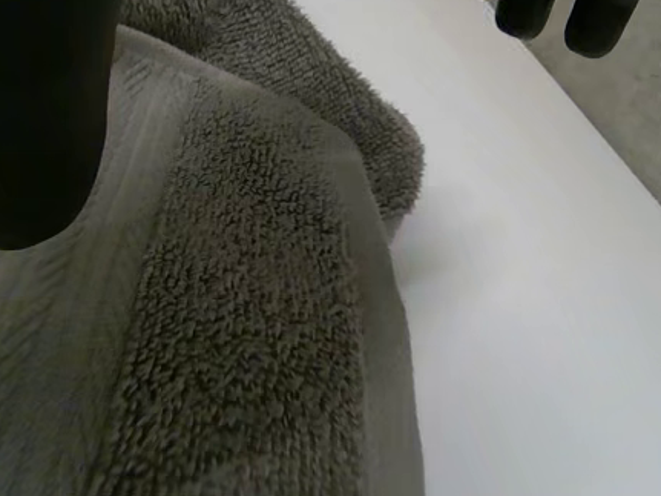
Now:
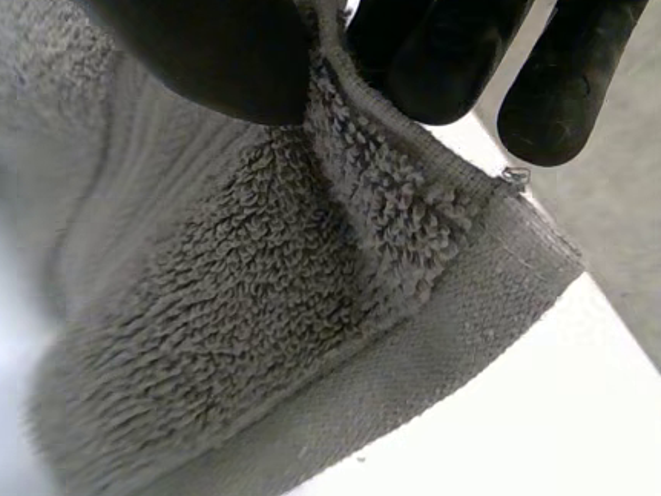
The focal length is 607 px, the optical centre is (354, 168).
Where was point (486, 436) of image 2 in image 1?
out of view
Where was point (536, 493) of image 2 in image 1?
out of view
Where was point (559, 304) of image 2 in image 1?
out of view
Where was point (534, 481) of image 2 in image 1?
out of view
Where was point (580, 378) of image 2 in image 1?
out of view
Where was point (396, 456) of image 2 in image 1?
out of view
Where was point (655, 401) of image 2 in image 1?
out of view
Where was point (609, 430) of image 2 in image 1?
out of view
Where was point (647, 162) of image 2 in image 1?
out of view
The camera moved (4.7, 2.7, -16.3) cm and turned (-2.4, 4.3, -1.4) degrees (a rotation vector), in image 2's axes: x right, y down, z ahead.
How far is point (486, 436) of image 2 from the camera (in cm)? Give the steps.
In image 1: out of view, so can't triangulate
Depth ≈ 45.7 cm
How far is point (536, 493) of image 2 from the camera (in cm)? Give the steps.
In image 1: out of view, so can't triangulate
Depth ≈ 44.4 cm
